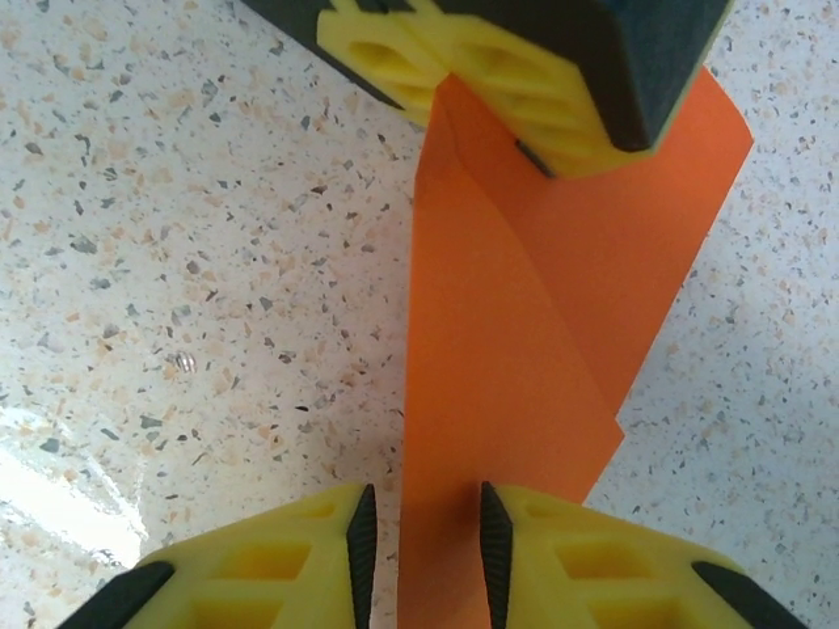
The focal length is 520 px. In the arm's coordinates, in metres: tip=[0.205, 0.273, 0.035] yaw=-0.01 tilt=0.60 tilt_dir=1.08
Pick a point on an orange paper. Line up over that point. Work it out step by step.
Orange paper: pixel (546, 281)
Going straight down, the gripper lands at: (405, 488)
Error right in the image ≈ 0.034 m
Error up in the image ≈ 0.045 m
Image right, in the arm's axes = (cos(yaw), sin(yaw)) = (cos(-0.01), sin(-0.01)) = (1.000, -0.010)
Image up, in the arm's axes = (-sin(yaw), cos(yaw)) = (0.010, 1.000)
Move = error right · image right + error up · image up = 0.034 · (1.000, -0.010) + 0.045 · (0.010, 1.000) = (0.034, 0.045) m
Target = tip + move = (0.205, 0.273) + (0.034, 0.045) = (0.239, 0.318) m
Length of the move = √(0.034² + 0.045²) = 0.056 m
Already lined up (within 0.02 m)? 0.056 ≥ 0.02, so no
